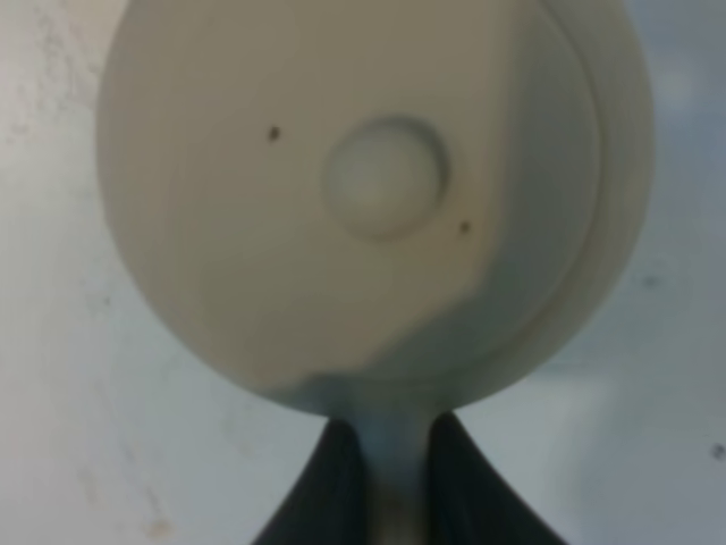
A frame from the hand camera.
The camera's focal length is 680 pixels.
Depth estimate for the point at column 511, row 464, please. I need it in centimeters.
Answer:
21.4cm.
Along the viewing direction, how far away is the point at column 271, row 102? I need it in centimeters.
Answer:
15.1cm.
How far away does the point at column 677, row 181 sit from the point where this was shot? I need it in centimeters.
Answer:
19.4cm.
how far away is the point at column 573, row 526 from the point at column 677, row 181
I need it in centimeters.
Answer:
11.4cm.
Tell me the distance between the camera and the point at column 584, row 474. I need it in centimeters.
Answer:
22.0cm.
